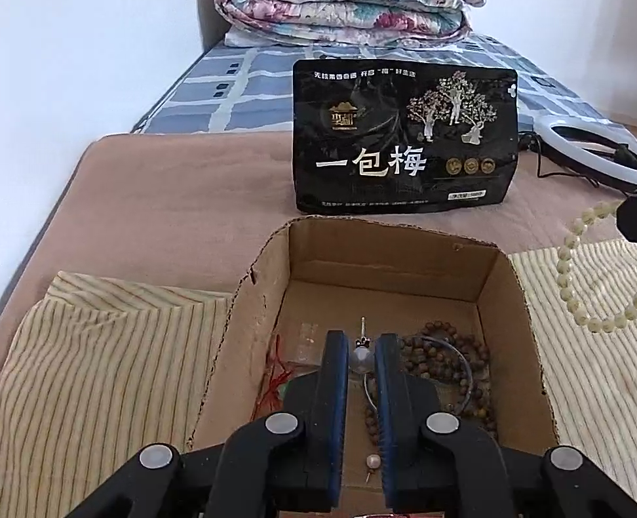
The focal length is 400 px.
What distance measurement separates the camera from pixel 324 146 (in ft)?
1.196

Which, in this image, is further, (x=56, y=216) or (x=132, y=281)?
(x=56, y=216)

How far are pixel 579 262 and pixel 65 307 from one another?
48.2 centimetres

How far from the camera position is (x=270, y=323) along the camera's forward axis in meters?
0.281

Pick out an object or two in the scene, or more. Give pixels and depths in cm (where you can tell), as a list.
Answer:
- pearl earring [359,358]
- cardboard box [513,299]: 24.6 cm
- brown bead strands [454,358]

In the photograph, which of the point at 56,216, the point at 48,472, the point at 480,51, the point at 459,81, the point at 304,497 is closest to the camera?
the point at 304,497

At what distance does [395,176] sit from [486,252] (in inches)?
5.62

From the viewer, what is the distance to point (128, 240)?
0.364 metres

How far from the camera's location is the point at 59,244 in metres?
0.357

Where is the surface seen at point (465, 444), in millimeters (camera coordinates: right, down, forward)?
(28, 37, 71)

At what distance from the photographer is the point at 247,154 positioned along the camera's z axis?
486 millimetres

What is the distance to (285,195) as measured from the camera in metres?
0.427

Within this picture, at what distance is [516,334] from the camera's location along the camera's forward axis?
0.766 ft

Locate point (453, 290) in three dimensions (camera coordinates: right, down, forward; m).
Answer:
(0.107, 0.026, 0.308)

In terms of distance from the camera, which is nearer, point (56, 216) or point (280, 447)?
point (280, 447)

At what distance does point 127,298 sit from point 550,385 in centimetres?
33.5

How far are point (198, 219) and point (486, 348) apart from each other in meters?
0.290

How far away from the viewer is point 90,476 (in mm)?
199
